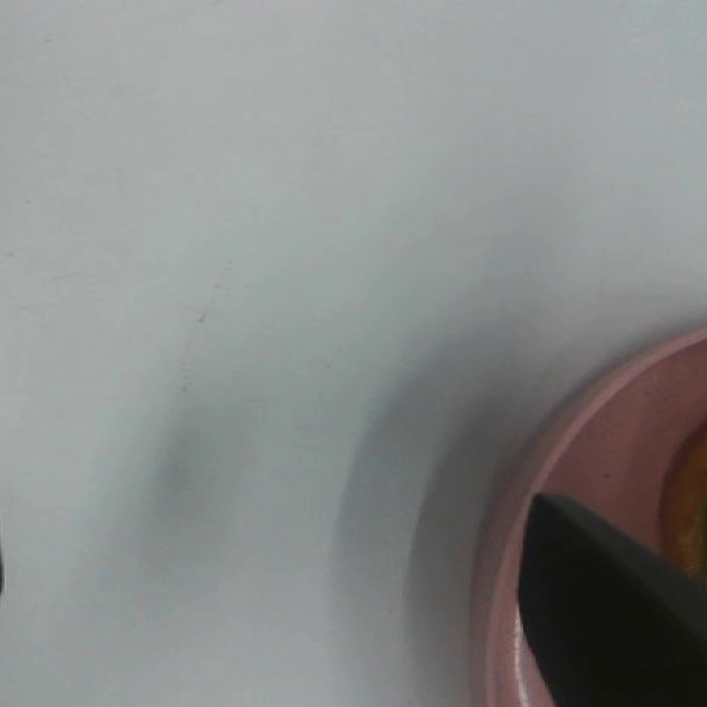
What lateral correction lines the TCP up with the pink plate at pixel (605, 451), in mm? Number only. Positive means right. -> +102
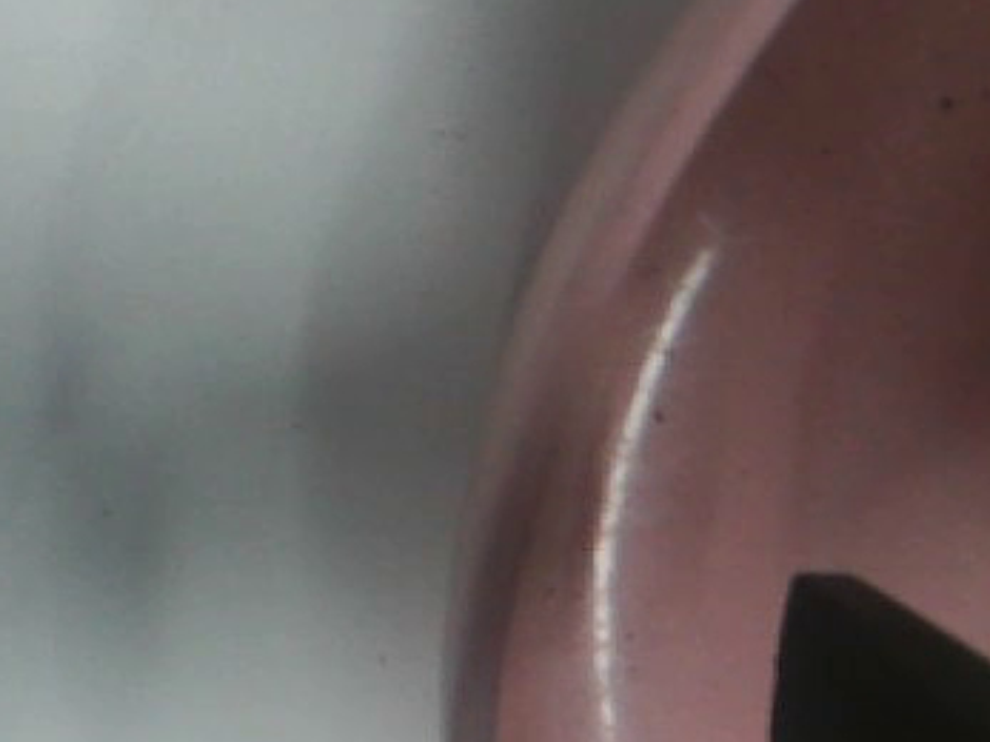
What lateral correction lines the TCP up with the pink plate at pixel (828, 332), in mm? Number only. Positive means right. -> +49
